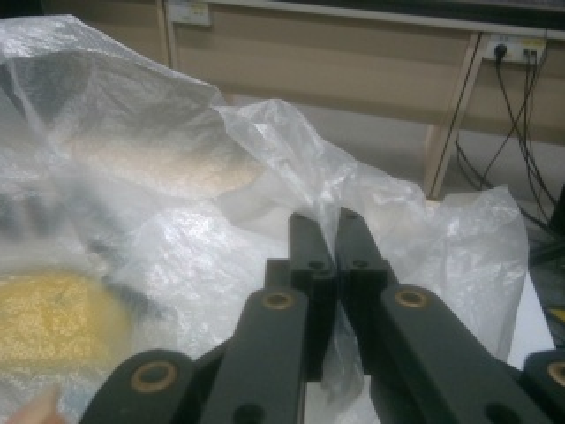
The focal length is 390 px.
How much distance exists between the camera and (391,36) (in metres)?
1.376

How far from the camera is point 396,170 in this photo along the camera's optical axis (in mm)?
1922

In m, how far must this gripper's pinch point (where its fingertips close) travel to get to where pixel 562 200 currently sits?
1.351

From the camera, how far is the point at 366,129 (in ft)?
7.492

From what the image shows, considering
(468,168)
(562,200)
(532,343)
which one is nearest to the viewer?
(532,343)

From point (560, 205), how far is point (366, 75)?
31.76 inches

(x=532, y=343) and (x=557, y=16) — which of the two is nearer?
(x=532, y=343)

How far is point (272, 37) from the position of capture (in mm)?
1499

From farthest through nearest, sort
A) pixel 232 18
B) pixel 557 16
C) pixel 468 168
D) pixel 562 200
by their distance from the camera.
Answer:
pixel 468 168 > pixel 232 18 > pixel 562 200 > pixel 557 16

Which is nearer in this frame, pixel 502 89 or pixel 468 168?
pixel 502 89

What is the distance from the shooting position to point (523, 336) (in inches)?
11.08

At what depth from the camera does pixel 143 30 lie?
63.15 inches

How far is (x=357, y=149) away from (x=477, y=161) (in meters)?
0.597

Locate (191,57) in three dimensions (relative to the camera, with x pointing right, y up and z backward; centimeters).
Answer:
(-38.7, 66.0, -164.2)

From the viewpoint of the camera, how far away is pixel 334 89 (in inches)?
61.17

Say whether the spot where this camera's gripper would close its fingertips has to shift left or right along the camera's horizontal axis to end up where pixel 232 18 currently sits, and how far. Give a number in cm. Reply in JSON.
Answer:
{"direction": "left", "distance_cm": 20.7}

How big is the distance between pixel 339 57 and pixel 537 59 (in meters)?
0.668

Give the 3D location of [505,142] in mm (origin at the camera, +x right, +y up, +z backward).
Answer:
(857, 268, -1451)

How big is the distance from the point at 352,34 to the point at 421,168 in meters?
0.821

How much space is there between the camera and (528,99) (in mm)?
1316

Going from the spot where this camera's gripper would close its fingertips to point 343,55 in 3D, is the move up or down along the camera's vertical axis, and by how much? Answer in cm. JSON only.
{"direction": "up", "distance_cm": 60.6}

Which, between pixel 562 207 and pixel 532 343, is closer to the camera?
pixel 532 343

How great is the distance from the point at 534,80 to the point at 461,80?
228 mm

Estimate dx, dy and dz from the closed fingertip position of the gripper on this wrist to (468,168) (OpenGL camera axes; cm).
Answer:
(88.5, 21.5, -171.3)

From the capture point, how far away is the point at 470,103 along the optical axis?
1.418 m

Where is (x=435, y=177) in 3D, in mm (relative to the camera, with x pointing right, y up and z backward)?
(660, 149, -1644)

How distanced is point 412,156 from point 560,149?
74.5cm
